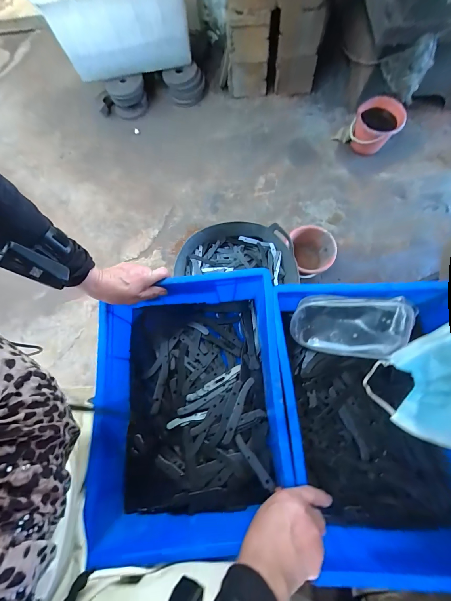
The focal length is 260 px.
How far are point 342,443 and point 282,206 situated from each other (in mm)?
1146

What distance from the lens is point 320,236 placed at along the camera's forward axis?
1.164 metres

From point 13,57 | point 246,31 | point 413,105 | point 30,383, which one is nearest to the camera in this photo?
point 30,383

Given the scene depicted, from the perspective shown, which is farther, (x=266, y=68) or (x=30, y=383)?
(x=266, y=68)

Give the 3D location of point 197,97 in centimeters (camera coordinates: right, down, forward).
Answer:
(-15.9, -115.7, 149.4)

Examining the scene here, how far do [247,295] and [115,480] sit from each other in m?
0.408

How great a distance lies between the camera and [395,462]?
0.454 metres

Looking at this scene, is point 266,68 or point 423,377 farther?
point 266,68

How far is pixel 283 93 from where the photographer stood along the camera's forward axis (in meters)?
1.468

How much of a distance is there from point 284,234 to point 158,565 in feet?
2.761

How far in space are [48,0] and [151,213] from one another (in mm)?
906

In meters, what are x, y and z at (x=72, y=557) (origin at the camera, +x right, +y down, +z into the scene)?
(-0.196, 0.329, 0.335)

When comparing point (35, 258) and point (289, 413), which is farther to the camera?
point (289, 413)

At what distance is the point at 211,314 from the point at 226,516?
1.146 feet

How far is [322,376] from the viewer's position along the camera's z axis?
0.496m

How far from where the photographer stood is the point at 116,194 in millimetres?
1463

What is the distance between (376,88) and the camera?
130.7 centimetres

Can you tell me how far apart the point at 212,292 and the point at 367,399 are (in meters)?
0.355

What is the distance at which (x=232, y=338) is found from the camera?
0.556 metres

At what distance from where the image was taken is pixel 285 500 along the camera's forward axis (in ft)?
1.059

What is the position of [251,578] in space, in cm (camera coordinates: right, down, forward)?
(2.4, 25.8, 24.3)

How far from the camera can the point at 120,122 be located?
1.500 m

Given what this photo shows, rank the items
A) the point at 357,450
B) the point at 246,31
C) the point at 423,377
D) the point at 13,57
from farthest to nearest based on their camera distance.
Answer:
1. the point at 13,57
2. the point at 246,31
3. the point at 357,450
4. the point at 423,377
